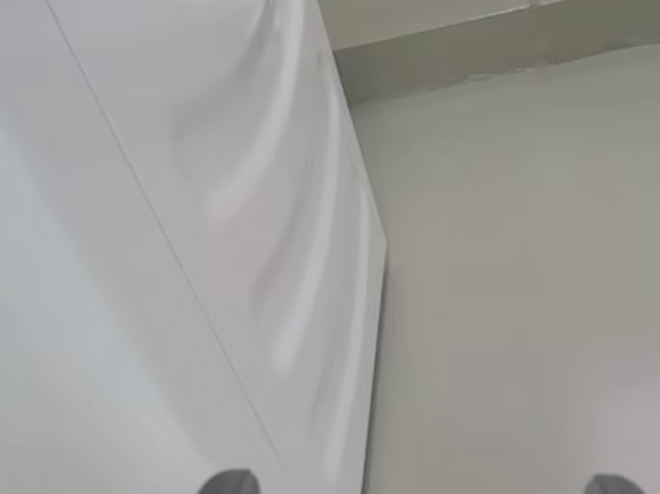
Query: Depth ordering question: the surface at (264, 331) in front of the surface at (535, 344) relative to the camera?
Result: yes
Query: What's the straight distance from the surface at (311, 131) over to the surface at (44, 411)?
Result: approx. 11.3 inches
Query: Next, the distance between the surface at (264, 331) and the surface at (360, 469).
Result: approx. 6.4 inches
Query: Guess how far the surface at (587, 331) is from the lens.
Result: approx. 23.1 inches
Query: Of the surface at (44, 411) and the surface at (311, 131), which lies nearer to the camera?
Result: the surface at (44, 411)
